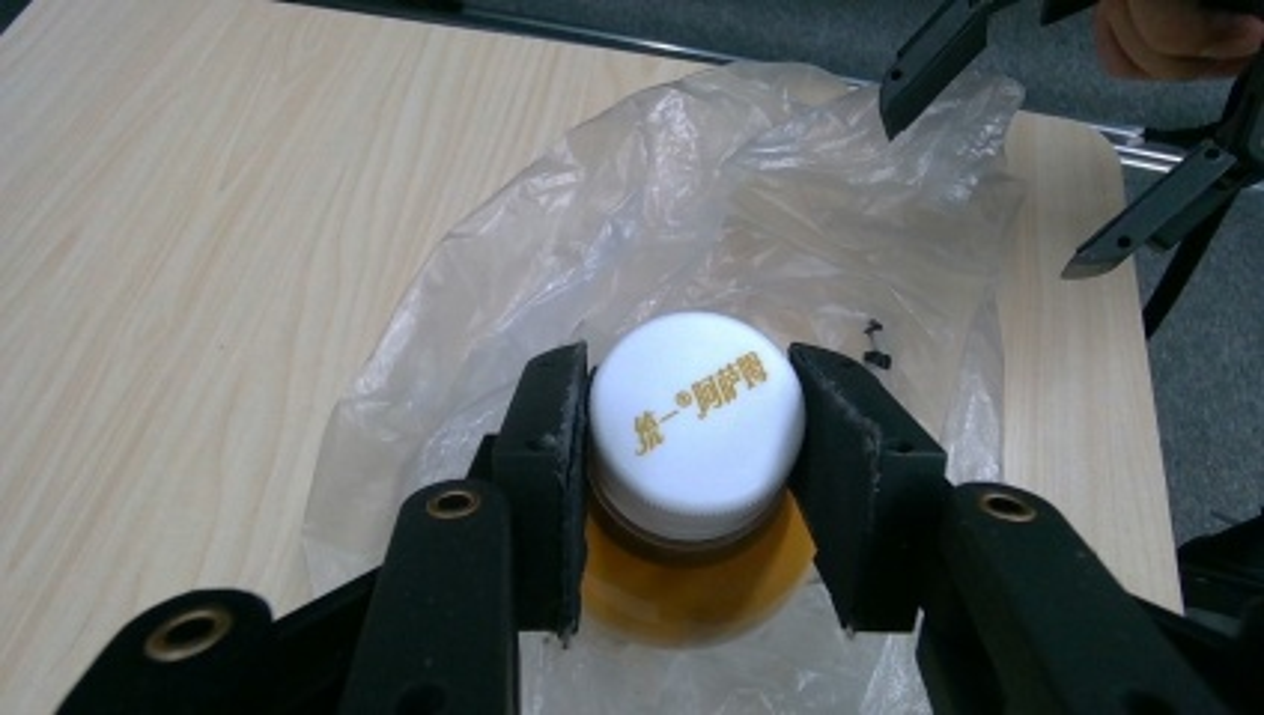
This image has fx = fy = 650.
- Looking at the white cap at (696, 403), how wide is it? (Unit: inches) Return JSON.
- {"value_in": 1.2}
